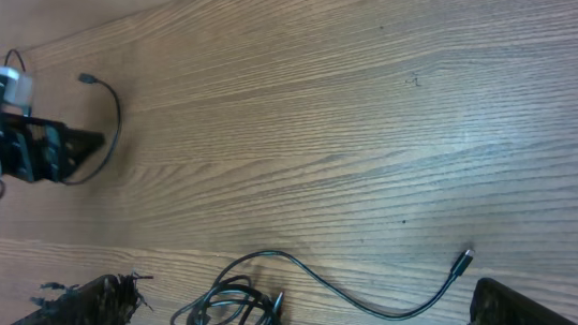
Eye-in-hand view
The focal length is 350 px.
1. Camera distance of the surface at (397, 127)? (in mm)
372
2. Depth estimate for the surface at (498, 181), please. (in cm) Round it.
32
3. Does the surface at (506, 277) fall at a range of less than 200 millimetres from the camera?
No
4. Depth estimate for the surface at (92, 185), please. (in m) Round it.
0.59
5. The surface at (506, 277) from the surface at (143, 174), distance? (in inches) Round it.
19
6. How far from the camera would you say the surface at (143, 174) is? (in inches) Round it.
21
